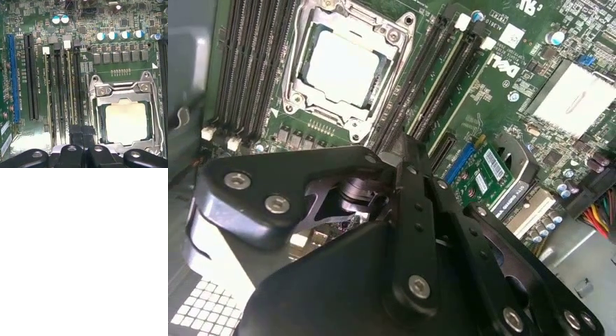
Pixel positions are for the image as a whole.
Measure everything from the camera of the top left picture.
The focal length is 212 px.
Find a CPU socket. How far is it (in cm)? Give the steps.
Location: (126, 120)
Endpoints: (91, 117), (158, 112)
Size in the image = √((158 − 91)² + (117 − 112)²) = 67 px
True size ≈ 7.3 cm
Distance = focal length × true size ÷ size in the image = 212 × 7.3 ÷ 67 = 23.1 cm
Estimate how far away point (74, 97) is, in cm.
22.4
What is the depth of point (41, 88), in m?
0.224
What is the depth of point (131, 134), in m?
0.221
